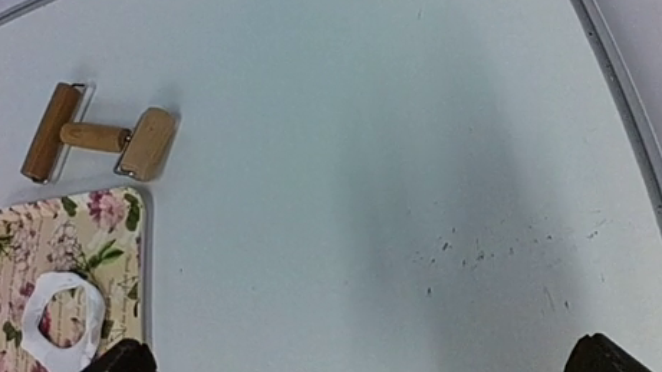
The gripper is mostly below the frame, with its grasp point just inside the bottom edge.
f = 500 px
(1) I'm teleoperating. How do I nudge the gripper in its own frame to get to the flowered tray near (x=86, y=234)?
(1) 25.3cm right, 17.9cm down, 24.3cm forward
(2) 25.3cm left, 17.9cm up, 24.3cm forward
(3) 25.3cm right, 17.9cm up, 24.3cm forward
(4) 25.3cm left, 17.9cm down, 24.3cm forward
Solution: (4)
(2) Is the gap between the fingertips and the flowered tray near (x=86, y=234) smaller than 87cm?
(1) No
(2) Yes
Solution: (2)
